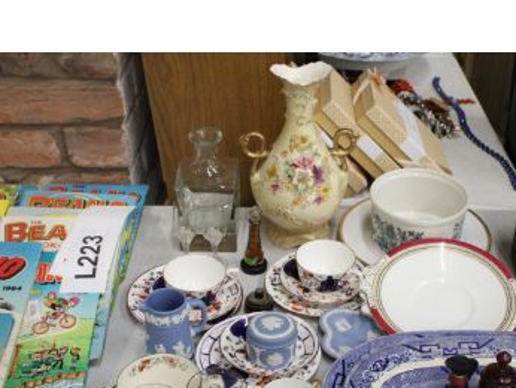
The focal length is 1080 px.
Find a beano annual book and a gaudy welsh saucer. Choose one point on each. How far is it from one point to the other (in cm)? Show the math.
Beano annual book: at (78, 205), depth ≈ 165.6 cm
Gaudy welsh saucer: at (218, 358), depth ≈ 144.7 cm
Difference in the image plane ≈ 32.5 cm
Depth difference = 165.6 - 144.7 = 20.9 cm
Straight-line distance = sqrt(difference in the image plane^2 + depth difference^2) = sqrt(32.5^2 + 20.9^2) = 38.6 cm
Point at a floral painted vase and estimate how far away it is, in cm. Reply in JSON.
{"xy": [299, 164], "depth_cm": 155.9}
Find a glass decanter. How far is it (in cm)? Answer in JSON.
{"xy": [206, 193], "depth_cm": 164.9}
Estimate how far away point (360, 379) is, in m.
1.398
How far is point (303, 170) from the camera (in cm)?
156.1
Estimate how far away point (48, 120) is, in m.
1.680
